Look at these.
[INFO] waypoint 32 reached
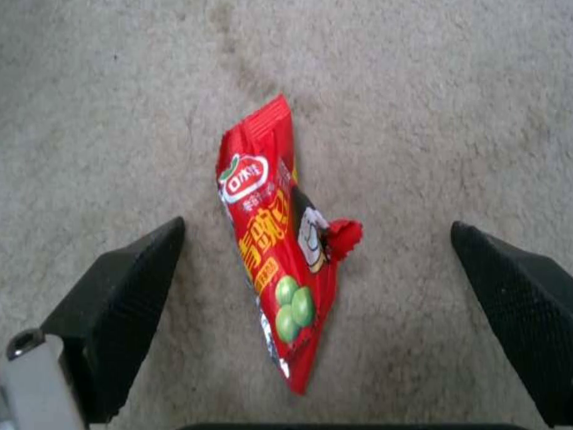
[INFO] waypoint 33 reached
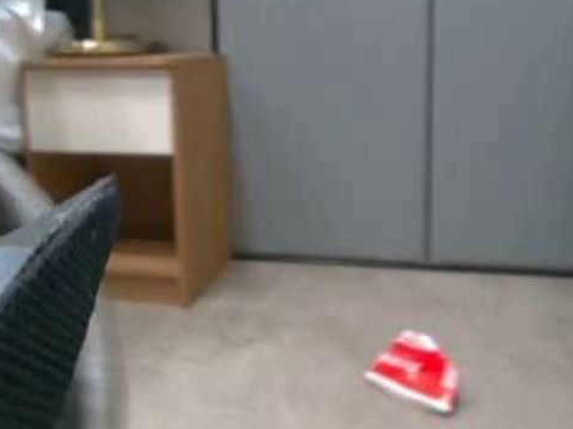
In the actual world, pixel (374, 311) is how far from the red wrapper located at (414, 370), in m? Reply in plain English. Straight-line distance, pixel (374, 311) to the red wrapper located at (414, 370): 0.330 meters.
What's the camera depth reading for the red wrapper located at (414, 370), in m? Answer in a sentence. In this image, the depth of the red wrapper located at (414, 370) is roughly 1.033 meters.
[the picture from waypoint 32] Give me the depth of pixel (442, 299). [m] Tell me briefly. Measured from the camera, pixel (442, 299) is 0.133 meters away.
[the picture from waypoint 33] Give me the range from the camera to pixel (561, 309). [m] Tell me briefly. Judging by eye, pixel (561, 309) is 1.317 meters from the camera.
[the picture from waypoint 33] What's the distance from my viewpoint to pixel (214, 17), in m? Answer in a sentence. Seen from the camera, pixel (214, 17) lies at a depth of 1.582 meters.
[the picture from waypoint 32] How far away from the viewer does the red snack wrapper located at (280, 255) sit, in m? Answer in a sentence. The camera depth at the red snack wrapper located at (280, 255) is 0.120 meters.
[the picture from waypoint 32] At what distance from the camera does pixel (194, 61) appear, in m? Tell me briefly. Pixel (194, 61) is at a depth of 0.156 meters.
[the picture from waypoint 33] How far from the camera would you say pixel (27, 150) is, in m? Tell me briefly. The camera is separated from pixel (27, 150) by 1.400 meters.
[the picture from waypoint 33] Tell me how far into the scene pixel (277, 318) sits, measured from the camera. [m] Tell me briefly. Looking through the camera, pixel (277, 318) is about 1.336 meters away.
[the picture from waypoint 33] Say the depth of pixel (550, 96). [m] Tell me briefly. Pixel (550, 96) appears at a camera distance of 1.396 meters.
